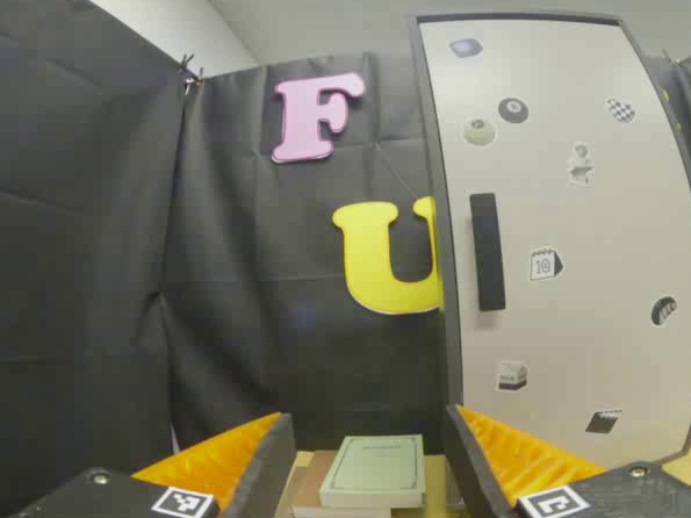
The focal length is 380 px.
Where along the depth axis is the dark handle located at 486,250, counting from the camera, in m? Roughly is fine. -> 0.40
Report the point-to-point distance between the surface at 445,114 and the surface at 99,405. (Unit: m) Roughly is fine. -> 1.02
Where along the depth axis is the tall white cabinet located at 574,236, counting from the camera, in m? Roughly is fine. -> 0.41
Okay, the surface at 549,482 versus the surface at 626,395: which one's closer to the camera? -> surface at 549,482
